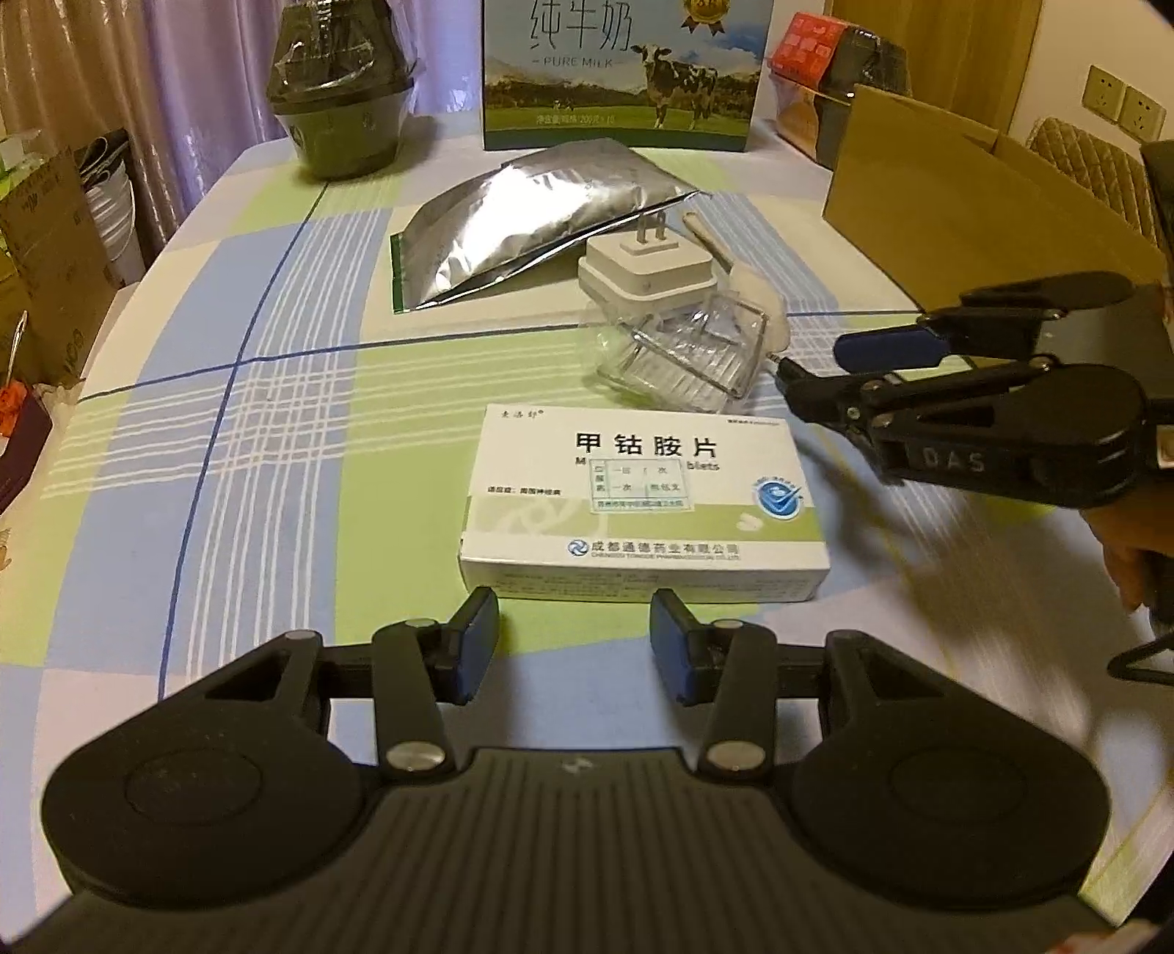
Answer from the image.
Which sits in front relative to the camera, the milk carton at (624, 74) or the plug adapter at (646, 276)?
The plug adapter
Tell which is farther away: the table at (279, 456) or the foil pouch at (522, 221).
The foil pouch
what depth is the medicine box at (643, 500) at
176 mm
